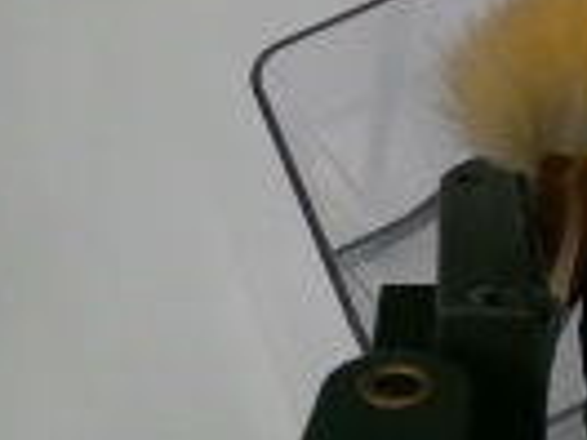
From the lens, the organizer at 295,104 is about 20.2cm away.
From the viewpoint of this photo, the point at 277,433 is 26.9cm away.
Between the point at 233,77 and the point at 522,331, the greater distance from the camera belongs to the point at 233,77.
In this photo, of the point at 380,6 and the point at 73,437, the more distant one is the point at 73,437.
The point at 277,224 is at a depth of 29.2cm.
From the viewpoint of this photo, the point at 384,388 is 7.6cm away.
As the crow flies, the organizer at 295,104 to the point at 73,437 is 13.3cm.
